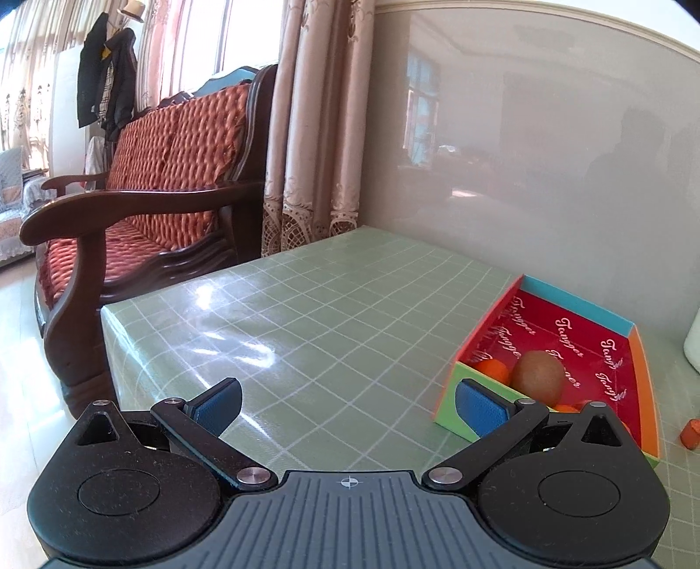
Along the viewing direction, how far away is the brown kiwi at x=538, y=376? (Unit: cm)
20.7 cm
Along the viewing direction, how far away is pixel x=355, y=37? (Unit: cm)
49.7 cm
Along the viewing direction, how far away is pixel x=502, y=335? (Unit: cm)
33.1 cm
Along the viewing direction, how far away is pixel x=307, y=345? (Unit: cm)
28.7 cm
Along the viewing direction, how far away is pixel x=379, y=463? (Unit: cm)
18.3 cm
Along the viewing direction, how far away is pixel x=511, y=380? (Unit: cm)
22.1 cm
